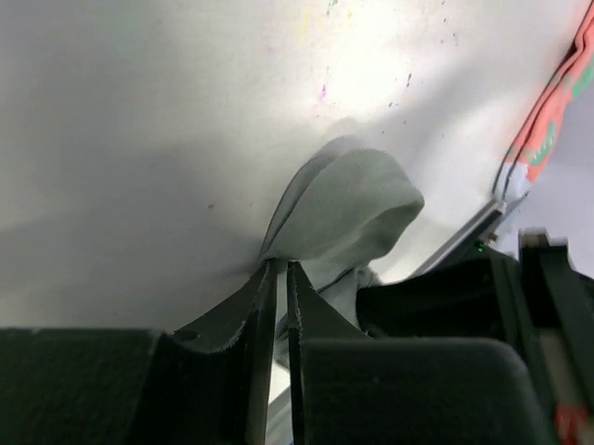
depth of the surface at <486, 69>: 239 mm
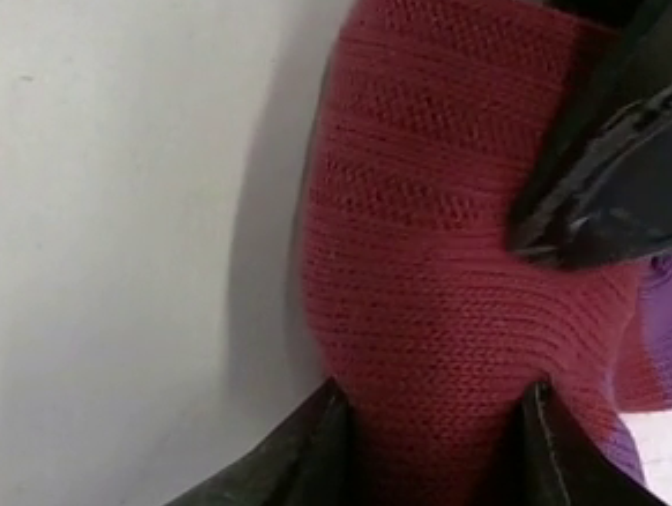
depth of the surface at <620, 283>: 138 mm
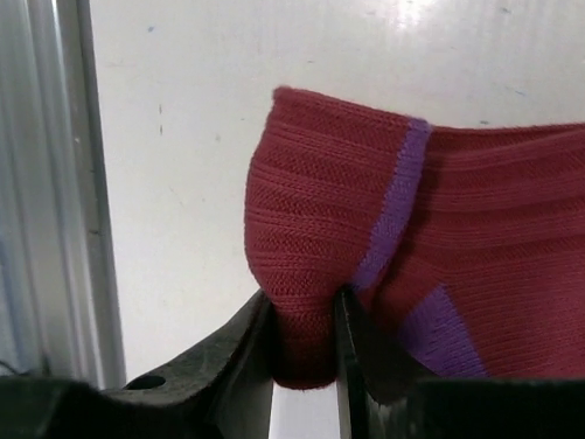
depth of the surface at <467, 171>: 134 mm
